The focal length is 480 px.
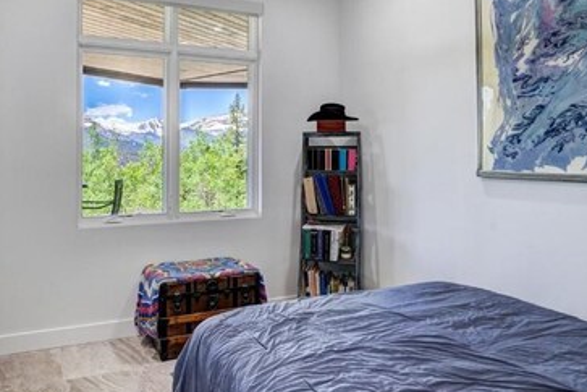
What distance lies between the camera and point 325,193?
392 cm

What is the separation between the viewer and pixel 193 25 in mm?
3744

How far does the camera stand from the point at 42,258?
320 centimetres

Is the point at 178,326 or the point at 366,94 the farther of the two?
the point at 366,94

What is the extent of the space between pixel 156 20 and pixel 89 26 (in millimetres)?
518

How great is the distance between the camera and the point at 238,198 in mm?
4068

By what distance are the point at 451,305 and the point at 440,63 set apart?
1664mm

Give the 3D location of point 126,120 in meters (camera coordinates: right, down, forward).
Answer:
(-1.28, -0.58, 3.54)

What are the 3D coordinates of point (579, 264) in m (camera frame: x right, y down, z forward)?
(1.41, 0.33, 2.60)

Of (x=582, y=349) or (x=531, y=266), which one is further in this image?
(x=531, y=266)

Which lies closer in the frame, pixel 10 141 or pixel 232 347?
pixel 232 347

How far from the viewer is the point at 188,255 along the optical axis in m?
3.75

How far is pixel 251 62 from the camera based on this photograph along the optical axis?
13.1 ft

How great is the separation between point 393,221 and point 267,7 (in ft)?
6.60

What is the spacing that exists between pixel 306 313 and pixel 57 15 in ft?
8.64

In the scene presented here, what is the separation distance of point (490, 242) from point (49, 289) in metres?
2.89

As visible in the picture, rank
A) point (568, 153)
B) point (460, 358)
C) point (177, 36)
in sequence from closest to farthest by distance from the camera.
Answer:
point (460, 358) → point (568, 153) → point (177, 36)

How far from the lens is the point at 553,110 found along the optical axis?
2603 mm

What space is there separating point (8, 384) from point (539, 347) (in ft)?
8.91

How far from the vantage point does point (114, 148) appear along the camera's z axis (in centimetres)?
350

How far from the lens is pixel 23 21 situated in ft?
9.92

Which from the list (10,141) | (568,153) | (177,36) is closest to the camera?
(568,153)

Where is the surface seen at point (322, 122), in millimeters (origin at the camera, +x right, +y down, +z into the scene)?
(220, -605, 3916)
